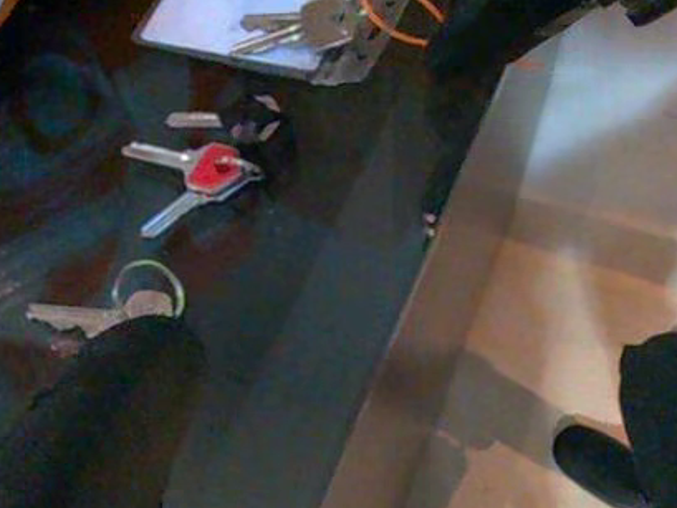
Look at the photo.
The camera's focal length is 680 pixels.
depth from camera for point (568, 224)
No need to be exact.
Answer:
I'd estimate 82cm.
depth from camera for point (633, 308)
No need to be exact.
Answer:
I'd estimate 77cm.
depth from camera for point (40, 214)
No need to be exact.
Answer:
I'd estimate 27cm.
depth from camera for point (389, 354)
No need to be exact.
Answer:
I'd estimate 23cm.
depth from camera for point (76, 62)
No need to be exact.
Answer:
I'd estimate 30cm.
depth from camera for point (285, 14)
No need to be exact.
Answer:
I'd estimate 29cm.
